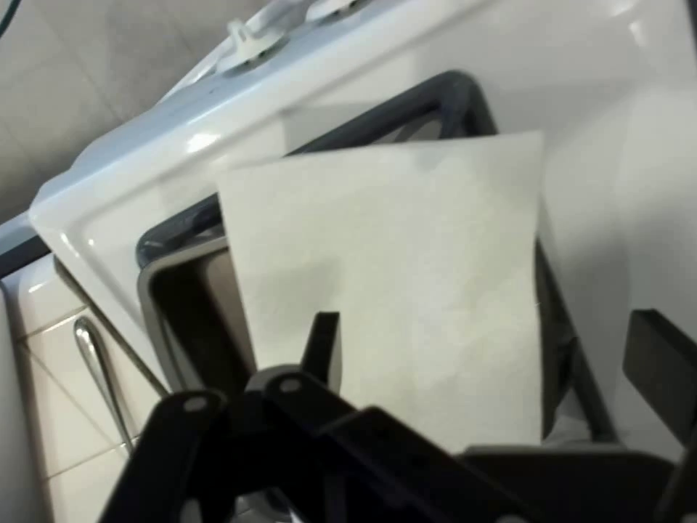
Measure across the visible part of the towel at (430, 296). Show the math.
Real size ≈ 18.1 cm
Edges: (245, 313), (543, 287)
Size in pixels = √((543 - 245)² + (313 - 287)²) = 299 px
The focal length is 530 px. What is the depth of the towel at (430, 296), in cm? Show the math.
Depth = focal length × real size / size in pixels = 530 × 18.1 / 299 = 32.1 cm
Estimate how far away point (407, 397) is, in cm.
35.4
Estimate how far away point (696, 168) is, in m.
0.390
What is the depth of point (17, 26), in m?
1.168
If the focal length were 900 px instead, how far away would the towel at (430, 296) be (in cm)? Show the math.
Depth = focal length × real size / size in pixels = 900 × 18.1 / 299 = 54.5 cm
